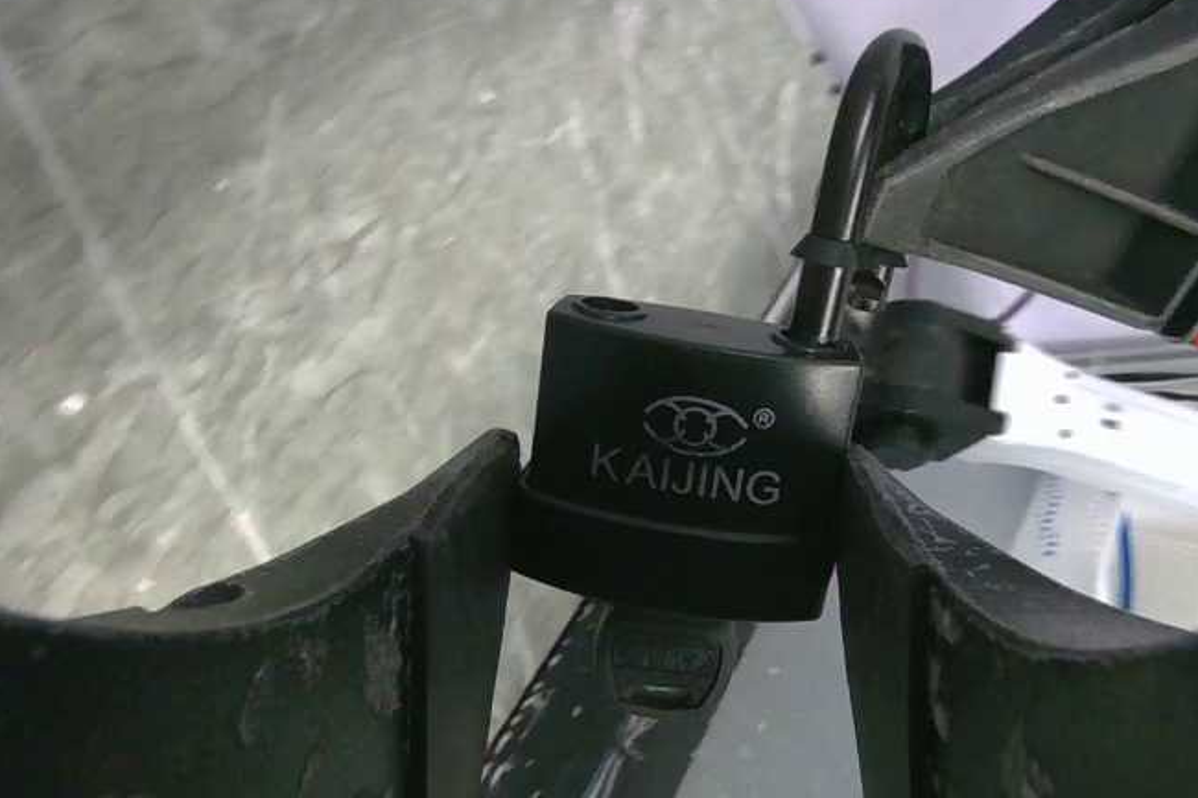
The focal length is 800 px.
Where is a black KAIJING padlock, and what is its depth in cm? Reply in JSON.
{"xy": [692, 430], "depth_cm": 12.3}
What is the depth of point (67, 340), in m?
0.28
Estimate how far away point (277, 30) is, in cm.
33.4
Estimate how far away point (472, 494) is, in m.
0.11
